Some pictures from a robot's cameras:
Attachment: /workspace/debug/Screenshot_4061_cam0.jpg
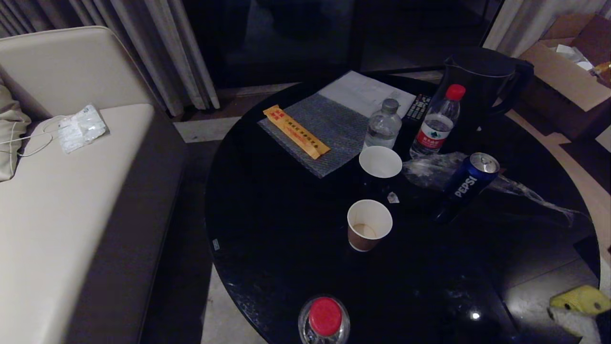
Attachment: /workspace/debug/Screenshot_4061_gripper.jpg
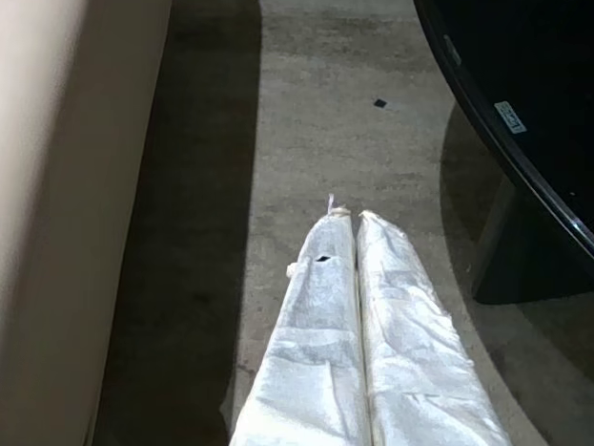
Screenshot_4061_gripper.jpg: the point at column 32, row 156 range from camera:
36 centimetres.
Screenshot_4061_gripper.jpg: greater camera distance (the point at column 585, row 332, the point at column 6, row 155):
The point at column 585, row 332.
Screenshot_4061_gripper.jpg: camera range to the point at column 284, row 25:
107 centimetres.
